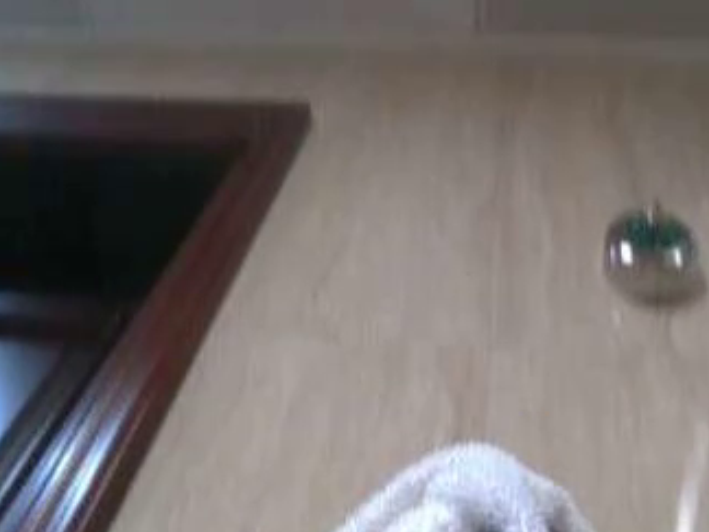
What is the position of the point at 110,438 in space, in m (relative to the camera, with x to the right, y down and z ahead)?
(-0.174, 0.095, 0.554)

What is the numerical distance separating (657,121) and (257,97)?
553 mm

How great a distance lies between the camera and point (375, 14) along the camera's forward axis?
3.691ft

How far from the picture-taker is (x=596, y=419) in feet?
1.728

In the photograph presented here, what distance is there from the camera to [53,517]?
1.651ft

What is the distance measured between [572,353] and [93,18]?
3.101 feet

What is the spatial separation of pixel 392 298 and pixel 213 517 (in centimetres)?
23.5

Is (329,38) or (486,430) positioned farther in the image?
(329,38)

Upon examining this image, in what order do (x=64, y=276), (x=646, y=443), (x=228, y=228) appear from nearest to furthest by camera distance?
(x=646, y=443)
(x=228, y=228)
(x=64, y=276)

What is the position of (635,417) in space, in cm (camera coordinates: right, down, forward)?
(22.1, 8.8, 52.4)

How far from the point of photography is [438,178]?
0.832 m

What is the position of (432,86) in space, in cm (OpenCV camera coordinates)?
(11.5, -19.3, 102.0)

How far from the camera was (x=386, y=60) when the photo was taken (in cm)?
110.3

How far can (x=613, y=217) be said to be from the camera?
28.97 inches

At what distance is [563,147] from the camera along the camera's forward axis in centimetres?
86.1

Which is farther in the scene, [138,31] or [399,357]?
[138,31]

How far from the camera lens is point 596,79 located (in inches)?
39.28

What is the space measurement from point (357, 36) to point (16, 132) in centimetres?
47.6

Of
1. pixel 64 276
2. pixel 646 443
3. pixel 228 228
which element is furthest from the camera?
pixel 64 276

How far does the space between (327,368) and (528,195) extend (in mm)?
309

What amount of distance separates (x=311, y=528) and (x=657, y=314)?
0.343 m

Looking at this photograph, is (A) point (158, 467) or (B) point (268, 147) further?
(B) point (268, 147)

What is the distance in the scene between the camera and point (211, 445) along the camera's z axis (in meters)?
0.559
